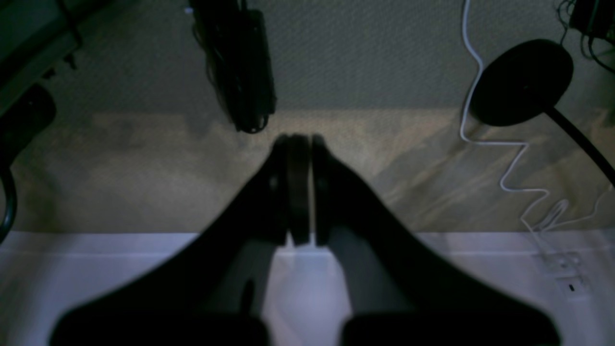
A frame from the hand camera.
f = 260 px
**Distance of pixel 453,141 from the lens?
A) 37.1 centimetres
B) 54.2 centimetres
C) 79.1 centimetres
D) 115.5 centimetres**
C

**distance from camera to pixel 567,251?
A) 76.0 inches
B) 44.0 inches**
B

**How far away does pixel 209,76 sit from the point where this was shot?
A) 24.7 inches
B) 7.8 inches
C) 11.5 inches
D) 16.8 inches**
A

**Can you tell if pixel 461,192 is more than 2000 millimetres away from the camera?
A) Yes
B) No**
B

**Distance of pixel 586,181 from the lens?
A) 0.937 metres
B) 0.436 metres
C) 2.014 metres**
A

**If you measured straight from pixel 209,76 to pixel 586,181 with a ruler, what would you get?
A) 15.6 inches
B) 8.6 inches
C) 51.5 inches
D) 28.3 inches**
C

